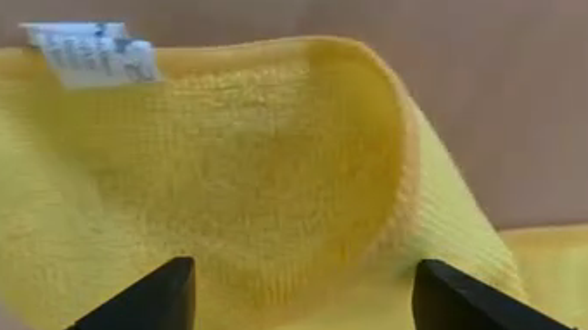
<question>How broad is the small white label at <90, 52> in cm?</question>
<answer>I'd say 1.3 centimeters.</answer>
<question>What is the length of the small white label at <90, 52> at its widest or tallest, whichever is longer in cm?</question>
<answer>Around 2.2 centimeters, longest side.</answer>
